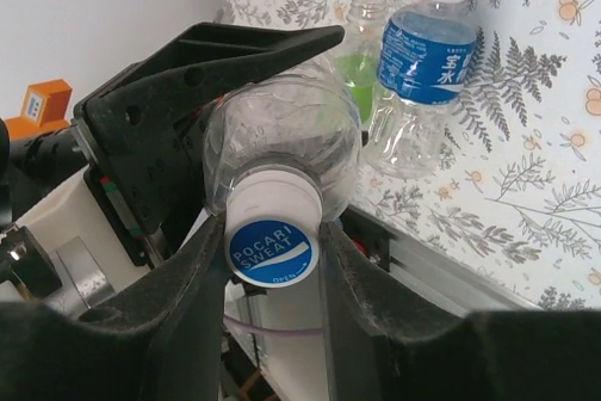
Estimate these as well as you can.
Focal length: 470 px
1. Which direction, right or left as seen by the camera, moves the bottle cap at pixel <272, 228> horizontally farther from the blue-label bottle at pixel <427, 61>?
left
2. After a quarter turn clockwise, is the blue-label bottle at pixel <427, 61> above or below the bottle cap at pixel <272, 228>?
below
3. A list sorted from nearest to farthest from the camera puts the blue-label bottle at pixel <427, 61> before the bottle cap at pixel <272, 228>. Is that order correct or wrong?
wrong
